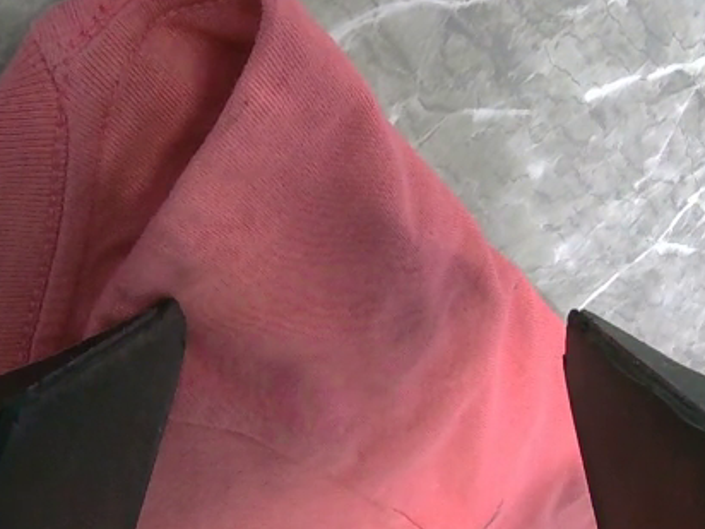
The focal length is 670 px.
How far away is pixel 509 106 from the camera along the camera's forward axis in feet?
0.598

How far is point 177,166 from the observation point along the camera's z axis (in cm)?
13.8

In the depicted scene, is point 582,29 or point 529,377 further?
point 529,377

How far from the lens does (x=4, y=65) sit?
11.9 cm

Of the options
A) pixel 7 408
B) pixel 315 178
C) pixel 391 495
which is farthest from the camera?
pixel 391 495

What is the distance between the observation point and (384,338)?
0.579 feet

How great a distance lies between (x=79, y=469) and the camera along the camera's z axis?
0.108m

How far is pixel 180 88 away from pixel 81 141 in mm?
21

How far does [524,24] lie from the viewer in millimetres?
173

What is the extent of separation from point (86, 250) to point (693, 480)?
0.115 m

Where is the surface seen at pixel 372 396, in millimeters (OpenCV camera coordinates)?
(6, 36, 186)

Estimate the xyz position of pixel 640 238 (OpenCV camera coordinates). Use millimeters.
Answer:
(108, -10, 243)

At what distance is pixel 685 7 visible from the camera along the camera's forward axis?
20.2 cm

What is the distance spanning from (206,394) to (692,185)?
194 mm

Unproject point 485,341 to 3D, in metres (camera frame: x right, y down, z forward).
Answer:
(0.039, 0.023, 0.196)

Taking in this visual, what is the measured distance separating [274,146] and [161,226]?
0.091 ft

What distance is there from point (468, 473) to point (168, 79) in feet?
0.517

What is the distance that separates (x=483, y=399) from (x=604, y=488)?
0.089 meters

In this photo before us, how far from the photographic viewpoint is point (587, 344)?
5.05 inches

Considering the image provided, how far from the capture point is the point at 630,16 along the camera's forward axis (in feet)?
0.629

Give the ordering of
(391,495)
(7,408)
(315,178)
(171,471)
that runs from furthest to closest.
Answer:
1. (391,495)
2. (171,471)
3. (315,178)
4. (7,408)

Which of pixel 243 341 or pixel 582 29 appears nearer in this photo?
pixel 243 341

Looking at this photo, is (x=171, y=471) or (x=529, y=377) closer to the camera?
(x=171, y=471)
